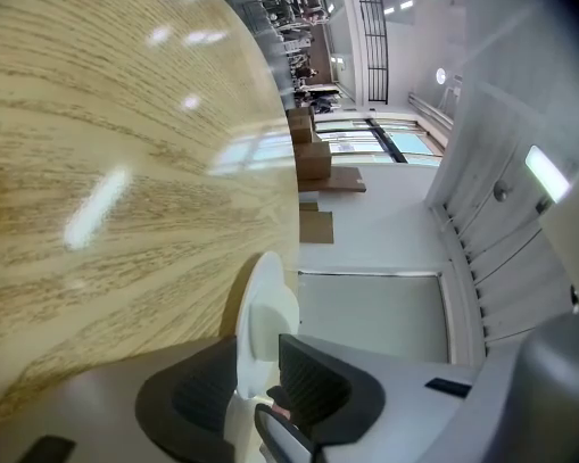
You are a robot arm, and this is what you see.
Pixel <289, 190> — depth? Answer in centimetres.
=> 34.0 cm
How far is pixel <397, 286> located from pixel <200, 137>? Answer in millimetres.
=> 2584 mm
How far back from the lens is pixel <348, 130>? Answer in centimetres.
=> 500.8 cm
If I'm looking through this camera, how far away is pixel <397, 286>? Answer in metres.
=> 2.066 m
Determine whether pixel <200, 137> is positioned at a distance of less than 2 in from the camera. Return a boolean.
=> False
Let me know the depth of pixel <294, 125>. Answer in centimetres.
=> 267.8 cm
